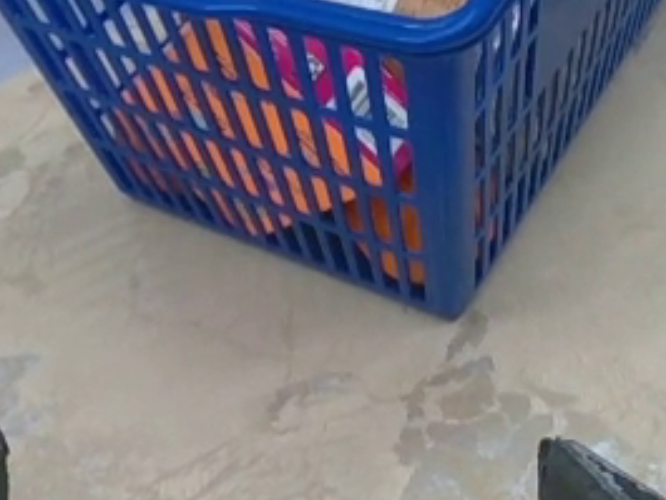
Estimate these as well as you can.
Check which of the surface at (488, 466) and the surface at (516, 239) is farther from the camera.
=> the surface at (516, 239)
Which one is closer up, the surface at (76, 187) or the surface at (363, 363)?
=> the surface at (363, 363)
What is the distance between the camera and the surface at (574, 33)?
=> ~0.464 meters
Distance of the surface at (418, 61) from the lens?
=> ~0.338 meters
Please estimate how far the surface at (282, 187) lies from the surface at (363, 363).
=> ~0.095 meters
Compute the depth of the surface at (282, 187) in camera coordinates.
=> ~0.464 meters
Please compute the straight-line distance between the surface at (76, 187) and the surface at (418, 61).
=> ~0.323 meters
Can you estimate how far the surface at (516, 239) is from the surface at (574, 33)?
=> ~0.112 meters
